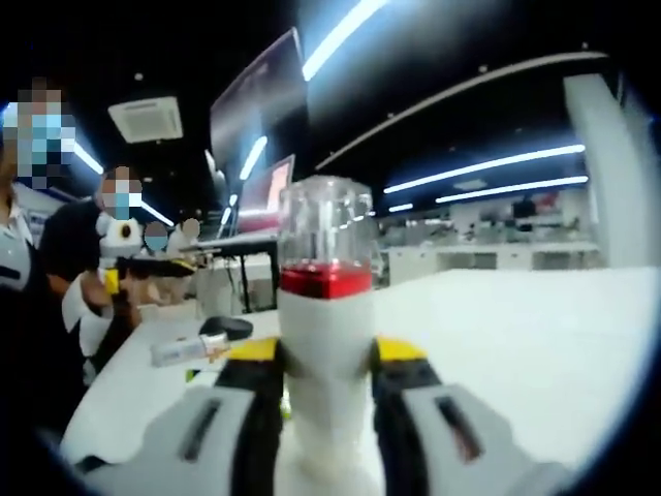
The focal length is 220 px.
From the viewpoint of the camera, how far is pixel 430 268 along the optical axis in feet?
7.99

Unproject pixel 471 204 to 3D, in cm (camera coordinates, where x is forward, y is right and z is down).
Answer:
(435.5, 345.8, -99.1)

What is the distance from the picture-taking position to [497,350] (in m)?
0.19

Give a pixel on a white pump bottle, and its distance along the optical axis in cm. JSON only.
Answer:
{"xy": [325, 340], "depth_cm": 9.1}

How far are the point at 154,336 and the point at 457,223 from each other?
5.57m

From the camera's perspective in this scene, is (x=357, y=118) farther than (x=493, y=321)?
Yes

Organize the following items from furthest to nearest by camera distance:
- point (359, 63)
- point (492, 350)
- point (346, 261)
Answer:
point (359, 63) > point (492, 350) > point (346, 261)

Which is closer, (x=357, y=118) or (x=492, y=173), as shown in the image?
(x=357, y=118)

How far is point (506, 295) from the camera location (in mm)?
396

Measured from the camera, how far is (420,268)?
2545 mm

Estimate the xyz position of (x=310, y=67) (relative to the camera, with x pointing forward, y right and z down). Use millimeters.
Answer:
(1507, -167, -1644)

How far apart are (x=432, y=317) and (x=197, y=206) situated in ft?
18.04

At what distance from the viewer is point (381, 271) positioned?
3260 mm

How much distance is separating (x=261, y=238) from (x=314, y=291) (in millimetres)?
479

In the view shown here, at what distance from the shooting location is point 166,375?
177 millimetres

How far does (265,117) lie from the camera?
0.60 meters

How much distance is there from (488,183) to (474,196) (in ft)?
1.68

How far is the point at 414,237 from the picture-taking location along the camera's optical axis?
15.596 ft
